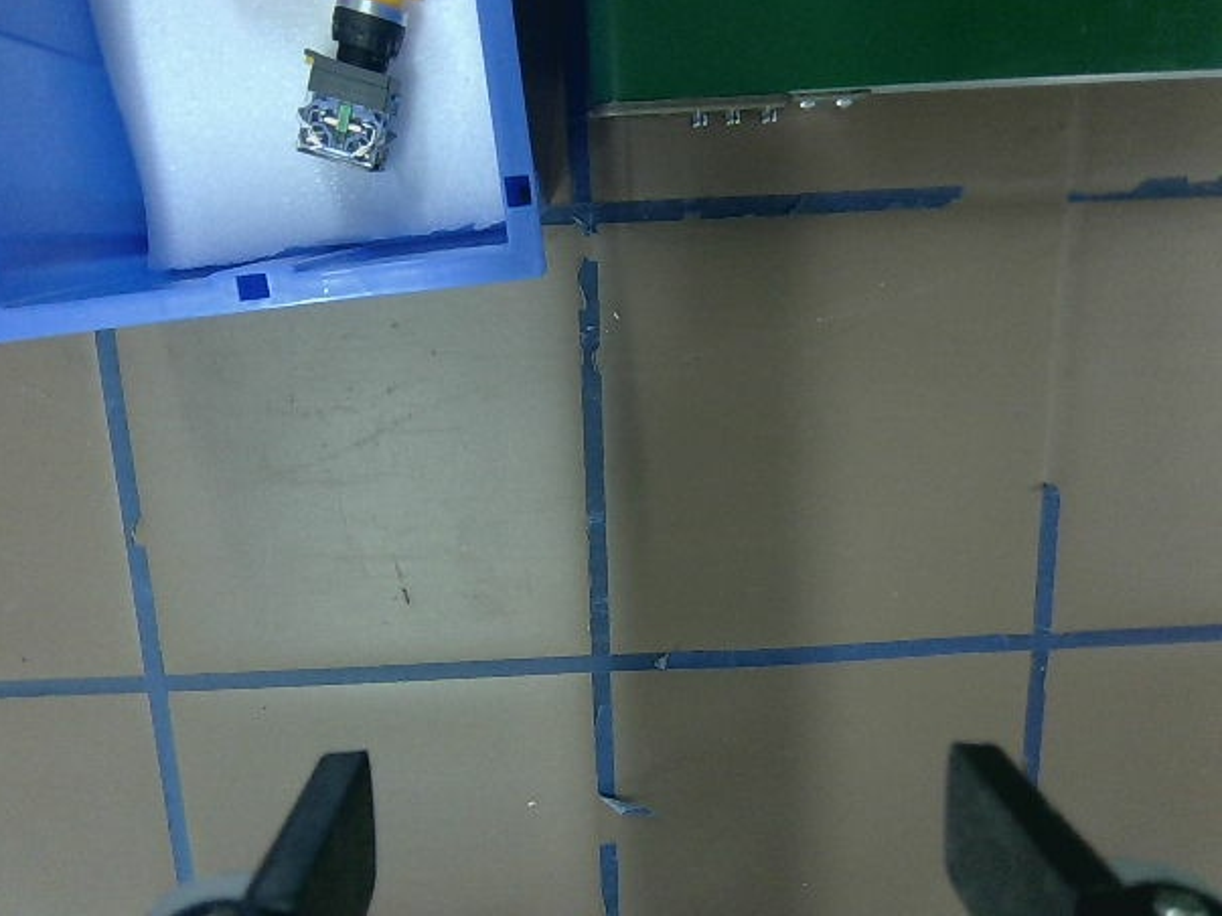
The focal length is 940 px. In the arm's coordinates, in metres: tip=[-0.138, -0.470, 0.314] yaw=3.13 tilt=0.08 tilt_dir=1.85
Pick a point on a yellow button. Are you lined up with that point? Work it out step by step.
Yellow button: at (355, 65)
Going straight down, the gripper lands at: (592, 425)
Gap right in the picture ≈ -0.096 m
Gap up in the picture ≈ 0.165 m
Picture right, in the arm's axes = (cos(yaw), sin(yaw)) = (cos(3.13), sin(3.13)) = (-1.000, 0.012)
Picture up, in the arm's axes = (-sin(yaw), cos(yaw)) = (-0.012, -1.000)
Move = gap right × picture right + gap up × picture up = -0.096 × (-1.000, 0.012) + 0.165 × (-0.012, -1.000) = (0.094, -0.166) m
Target = tip + move = (-0.138, -0.470) + (0.094, -0.166) = (-0.044, -0.636) m
Length of the move = √(0.094² + (-0.166)²) = 0.191 m
Lined up (within 0.02 m)? 0.191 ≥ 0.02, so no
